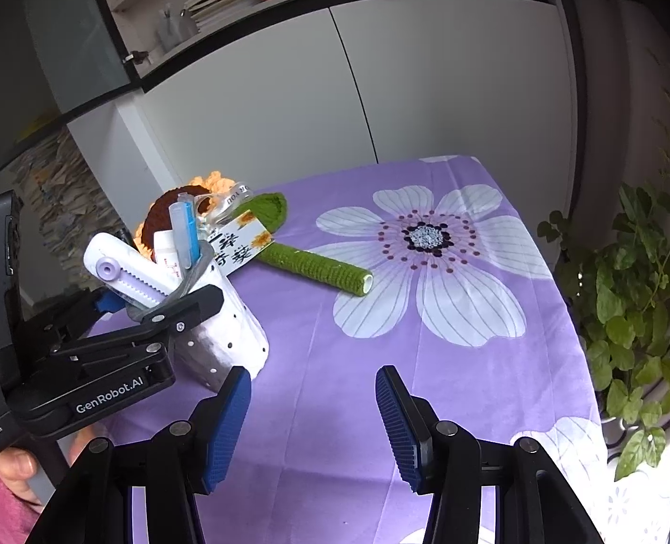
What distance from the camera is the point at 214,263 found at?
0.561 ft

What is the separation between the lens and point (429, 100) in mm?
522

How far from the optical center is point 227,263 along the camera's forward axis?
0.951 ft

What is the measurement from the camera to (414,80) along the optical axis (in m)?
0.497

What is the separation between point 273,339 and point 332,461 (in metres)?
0.113

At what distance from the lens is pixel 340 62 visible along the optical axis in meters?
0.488

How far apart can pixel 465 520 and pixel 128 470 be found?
88 millimetres

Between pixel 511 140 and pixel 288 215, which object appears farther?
pixel 511 140

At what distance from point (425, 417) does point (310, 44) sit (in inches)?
25.27

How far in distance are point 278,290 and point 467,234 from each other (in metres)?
0.192

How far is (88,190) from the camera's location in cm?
75.7

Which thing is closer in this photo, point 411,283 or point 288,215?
point 411,283

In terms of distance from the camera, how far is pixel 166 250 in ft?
0.496

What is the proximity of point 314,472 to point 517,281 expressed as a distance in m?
0.207

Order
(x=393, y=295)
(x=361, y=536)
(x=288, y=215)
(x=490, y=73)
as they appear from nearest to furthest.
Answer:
(x=361, y=536) < (x=393, y=295) < (x=288, y=215) < (x=490, y=73)

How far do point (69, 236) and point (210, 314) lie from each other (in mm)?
1414

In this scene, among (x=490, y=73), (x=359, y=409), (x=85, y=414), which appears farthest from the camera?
(x=490, y=73)

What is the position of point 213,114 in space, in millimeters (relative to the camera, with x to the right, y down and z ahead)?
(-278, -379, 578)

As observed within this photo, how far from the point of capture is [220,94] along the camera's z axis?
0.544 m

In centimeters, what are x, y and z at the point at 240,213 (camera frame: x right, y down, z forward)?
(-11.9, -7.6, 35.5)

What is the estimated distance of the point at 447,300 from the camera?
216mm

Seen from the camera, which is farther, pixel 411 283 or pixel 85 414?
pixel 411 283

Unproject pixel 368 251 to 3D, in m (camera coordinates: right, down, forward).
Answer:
(0.033, -0.020, 0.285)
